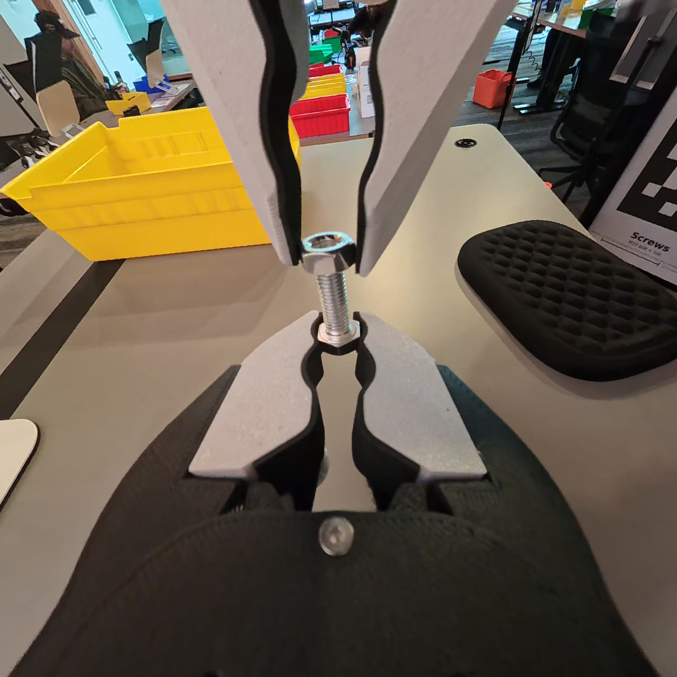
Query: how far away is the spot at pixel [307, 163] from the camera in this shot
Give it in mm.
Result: about 504 millimetres
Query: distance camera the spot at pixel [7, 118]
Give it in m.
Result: about 4.504 metres
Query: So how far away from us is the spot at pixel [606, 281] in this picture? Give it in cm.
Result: about 24.5 centimetres
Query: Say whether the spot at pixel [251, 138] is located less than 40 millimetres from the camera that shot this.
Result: no
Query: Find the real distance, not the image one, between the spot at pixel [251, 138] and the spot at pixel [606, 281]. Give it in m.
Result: about 0.308 metres
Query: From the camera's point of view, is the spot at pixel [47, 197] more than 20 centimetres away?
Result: yes
